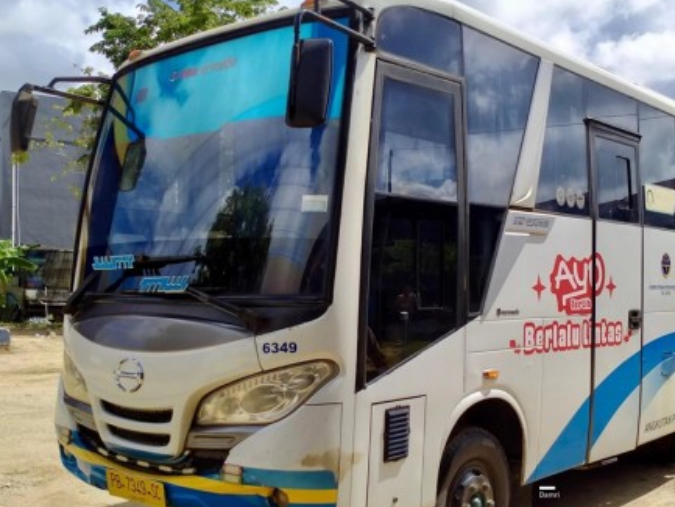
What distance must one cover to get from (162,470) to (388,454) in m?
1.11

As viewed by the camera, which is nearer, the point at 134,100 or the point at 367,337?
the point at 367,337

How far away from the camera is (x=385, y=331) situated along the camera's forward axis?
4.06 meters

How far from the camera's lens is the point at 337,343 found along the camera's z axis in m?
3.80

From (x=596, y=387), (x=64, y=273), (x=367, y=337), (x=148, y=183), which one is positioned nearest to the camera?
(x=367, y=337)

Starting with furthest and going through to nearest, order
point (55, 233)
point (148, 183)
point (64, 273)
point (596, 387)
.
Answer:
point (55, 233) > point (64, 273) > point (596, 387) > point (148, 183)

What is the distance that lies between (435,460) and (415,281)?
937mm

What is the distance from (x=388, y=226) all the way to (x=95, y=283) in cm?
176

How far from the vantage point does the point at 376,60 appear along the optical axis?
4062 millimetres

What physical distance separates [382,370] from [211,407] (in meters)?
0.84

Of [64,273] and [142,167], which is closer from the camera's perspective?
[142,167]

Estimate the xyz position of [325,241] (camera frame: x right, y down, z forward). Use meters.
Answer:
(-0.06, -0.06, 3.87)

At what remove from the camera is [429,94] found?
14.4 feet

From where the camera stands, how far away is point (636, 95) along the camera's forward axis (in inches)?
257

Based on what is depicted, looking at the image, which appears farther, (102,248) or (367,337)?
(102,248)

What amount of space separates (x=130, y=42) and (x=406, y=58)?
56.0 ft

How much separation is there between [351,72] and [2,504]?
432cm

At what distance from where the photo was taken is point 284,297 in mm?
3868

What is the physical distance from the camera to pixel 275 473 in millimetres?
3760

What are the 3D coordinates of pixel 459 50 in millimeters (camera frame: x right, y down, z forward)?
(688, -1146, 4632)

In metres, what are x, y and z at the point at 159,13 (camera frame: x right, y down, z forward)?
(-4.28, -5.79, 19.99)

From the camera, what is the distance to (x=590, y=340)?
5.66 m

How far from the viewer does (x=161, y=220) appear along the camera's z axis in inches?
176
